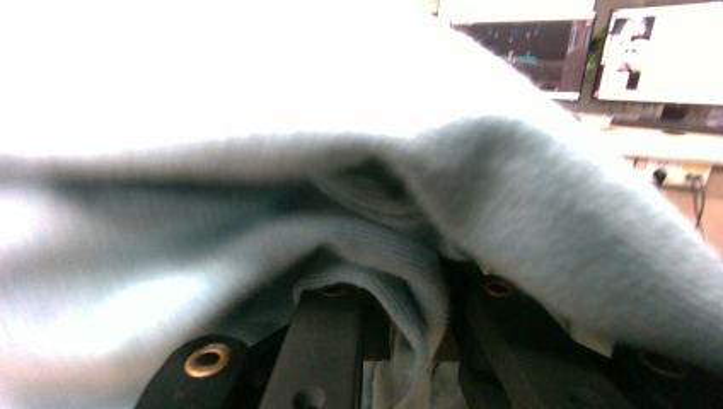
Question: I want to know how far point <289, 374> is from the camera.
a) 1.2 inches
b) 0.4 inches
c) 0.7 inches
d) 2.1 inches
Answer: d)

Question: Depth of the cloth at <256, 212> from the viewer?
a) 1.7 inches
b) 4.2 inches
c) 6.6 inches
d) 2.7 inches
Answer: d)

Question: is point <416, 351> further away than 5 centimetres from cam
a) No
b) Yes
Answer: b)

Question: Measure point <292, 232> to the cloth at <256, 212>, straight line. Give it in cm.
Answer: 0.8 centimetres

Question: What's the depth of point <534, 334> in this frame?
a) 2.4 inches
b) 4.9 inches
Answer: a)

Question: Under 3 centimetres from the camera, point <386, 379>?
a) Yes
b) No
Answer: b)

